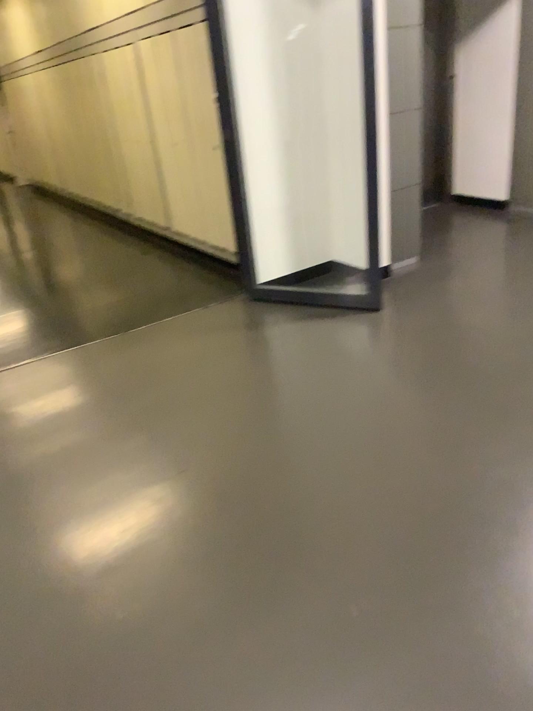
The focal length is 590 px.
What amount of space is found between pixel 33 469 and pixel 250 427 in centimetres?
96

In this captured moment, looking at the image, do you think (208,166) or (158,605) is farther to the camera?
(208,166)

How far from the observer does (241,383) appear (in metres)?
3.04

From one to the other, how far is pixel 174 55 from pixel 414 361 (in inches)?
114

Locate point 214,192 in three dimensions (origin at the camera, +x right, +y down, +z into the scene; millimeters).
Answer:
(-382, -1159, 4363)

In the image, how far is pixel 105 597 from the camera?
185cm

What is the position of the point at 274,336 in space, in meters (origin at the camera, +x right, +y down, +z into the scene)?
(0.06, -0.07, 3.52)

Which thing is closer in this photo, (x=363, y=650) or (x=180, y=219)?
(x=363, y=650)

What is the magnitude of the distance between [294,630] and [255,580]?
9.0 inches

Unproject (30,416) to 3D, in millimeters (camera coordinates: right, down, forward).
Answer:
(-1187, 348, 2971)

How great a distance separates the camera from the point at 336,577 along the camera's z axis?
1821 mm

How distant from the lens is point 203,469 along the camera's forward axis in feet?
7.93

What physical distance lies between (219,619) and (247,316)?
235 cm

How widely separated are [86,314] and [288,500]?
2.59 m

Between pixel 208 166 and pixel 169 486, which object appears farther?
pixel 208 166

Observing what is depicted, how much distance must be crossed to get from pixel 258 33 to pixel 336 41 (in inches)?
19.4

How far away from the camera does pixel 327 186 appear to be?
409 cm

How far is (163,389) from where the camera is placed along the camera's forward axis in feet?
10.1

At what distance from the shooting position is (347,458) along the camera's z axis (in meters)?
2.37

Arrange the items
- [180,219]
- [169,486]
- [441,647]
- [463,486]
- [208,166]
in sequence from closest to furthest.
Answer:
[441,647]
[463,486]
[169,486]
[208,166]
[180,219]

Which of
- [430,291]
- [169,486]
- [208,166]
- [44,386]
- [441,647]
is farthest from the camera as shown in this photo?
[208,166]

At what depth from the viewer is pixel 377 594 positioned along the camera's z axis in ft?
5.73

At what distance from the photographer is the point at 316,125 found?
156 inches
